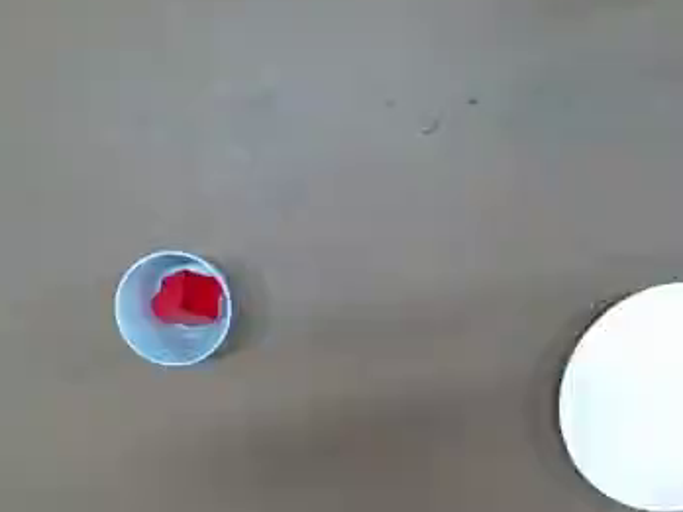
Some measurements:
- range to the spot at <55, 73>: 0.558 meters.
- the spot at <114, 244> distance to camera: 0.570 meters.
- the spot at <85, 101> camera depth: 0.561 meters.
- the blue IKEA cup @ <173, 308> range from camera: 0.547 meters.
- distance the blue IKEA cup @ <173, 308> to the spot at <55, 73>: 0.191 meters.
